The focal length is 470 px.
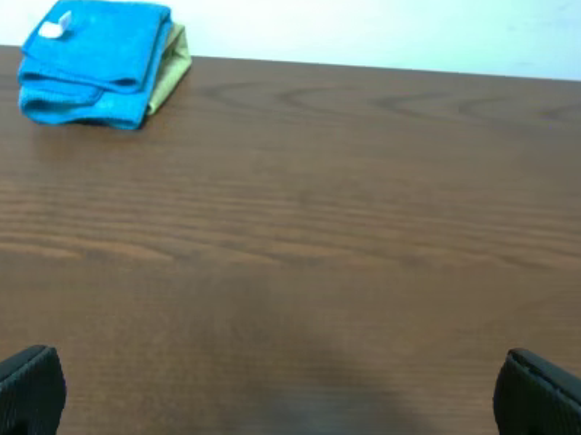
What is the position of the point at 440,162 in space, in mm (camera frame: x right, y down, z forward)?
(143, -53, 454)

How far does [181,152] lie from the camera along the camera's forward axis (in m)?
0.43

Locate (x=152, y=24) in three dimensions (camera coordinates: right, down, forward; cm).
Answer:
(-14.1, -19.7, 47.2)

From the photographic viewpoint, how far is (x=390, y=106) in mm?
535

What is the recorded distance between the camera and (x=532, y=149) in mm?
490

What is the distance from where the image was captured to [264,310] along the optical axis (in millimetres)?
301

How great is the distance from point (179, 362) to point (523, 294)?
235 mm

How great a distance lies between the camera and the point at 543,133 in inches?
20.39

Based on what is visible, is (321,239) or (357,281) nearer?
(357,281)

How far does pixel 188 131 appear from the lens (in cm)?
45.5

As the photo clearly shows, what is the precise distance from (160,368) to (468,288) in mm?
210

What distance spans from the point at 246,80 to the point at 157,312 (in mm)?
342

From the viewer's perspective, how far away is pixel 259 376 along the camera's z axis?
266mm

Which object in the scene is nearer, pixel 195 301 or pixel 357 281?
pixel 195 301

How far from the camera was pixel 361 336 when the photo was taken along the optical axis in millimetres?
292

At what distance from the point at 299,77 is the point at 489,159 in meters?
0.24

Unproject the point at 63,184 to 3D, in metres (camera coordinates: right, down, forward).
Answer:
(-0.185, -0.027, 0.377)

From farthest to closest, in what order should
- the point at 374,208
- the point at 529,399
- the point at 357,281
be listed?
the point at 374,208 → the point at 357,281 → the point at 529,399

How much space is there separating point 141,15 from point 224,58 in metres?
0.14

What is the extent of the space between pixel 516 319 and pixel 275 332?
0.16 meters

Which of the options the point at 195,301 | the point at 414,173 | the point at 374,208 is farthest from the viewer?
the point at 414,173

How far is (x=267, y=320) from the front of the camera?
0.968 ft

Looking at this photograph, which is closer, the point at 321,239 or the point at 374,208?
the point at 321,239
